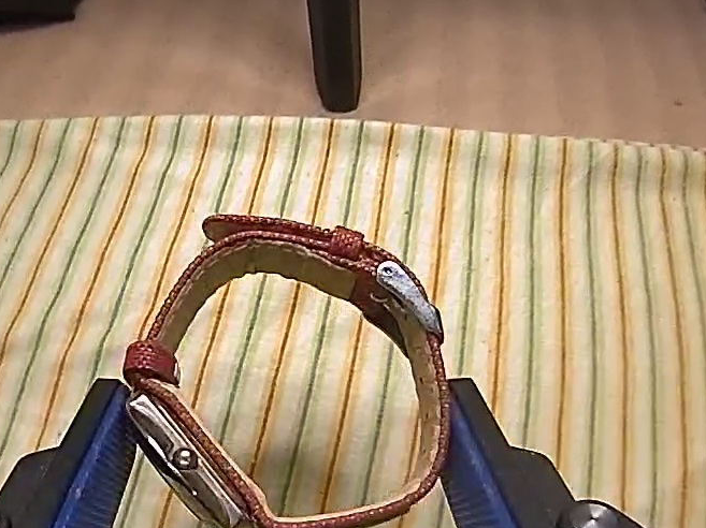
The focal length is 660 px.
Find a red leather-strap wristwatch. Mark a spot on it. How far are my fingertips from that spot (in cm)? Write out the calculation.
Where the fingertips would meet: at (289, 404), depth ~ 12.9 cm
Red leather-strap wristwatch: at (336, 261), depth ~ 11.9 cm
Forward = object depth - fingertip depth = 11.9 - 12.9 = -1.0 cm
Right of the fingertips ~ 0.8 cm
Down from the fingertips ~ -2.9 cm
Total distance = sqrt(forward**2 + right**2 + down**2) = sqrt((-1.0)**2 + 0.8**2 + (-2.9)**2) = 3.2 cm
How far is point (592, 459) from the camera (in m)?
0.15
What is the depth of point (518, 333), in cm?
16.8
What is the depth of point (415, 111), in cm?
21.8
